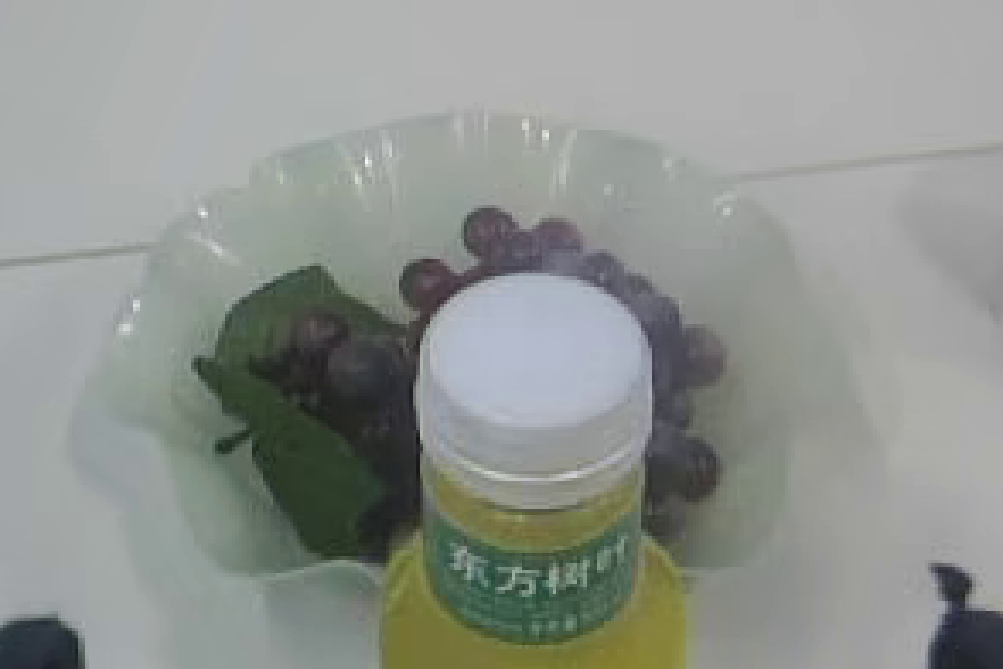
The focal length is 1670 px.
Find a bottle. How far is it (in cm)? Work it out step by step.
Location: (530, 602)
Opposite edges: (383, 653), (684, 653)
Size in the image = 684 − 383 = 301 px
True size ≈ 5.8 cm
Depth = focal length × true size ÷ size in the image = 1670 × 5.8 ÷ 301 = 32.2 cm
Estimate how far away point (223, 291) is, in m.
0.535
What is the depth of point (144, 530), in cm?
51.6
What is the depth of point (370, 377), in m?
0.477
